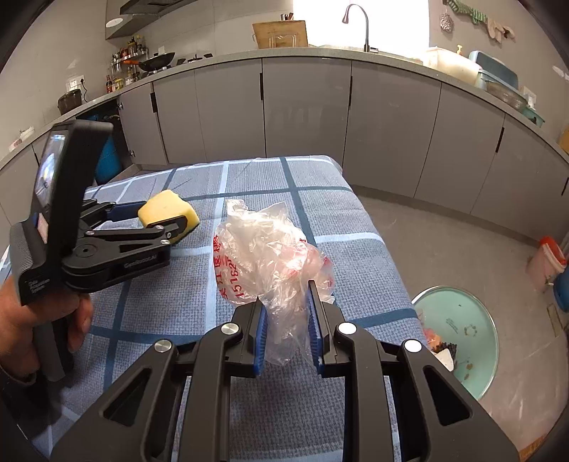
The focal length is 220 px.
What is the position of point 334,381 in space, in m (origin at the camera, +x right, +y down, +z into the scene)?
(0.036, 0.108, 0.131)

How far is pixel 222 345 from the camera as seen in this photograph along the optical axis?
6.6 centimetres

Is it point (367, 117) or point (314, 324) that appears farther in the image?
point (367, 117)

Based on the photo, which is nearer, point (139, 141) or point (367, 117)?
point (367, 117)

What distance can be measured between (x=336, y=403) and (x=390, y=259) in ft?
0.534

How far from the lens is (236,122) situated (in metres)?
1.093

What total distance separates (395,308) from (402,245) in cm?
85.1

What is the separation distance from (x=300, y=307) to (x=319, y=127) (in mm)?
1049

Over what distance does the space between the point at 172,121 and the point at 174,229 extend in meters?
1.408

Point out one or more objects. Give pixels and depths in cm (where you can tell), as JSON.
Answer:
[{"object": "crumpled clear plastic bag", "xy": [267, 256]}, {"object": "sponge", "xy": [166, 213], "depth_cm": 20.4}, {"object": "pale green round bin", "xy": [462, 337]}]

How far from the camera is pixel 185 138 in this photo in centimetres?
125.6

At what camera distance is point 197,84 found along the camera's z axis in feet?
3.190

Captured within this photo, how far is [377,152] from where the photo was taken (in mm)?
970

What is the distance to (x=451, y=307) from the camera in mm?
304

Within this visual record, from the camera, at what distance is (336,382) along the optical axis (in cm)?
13.0

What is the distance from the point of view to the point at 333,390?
0.411 ft

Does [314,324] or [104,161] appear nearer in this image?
[314,324]

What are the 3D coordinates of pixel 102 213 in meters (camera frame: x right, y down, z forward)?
(-0.181, -0.020, 0.162)
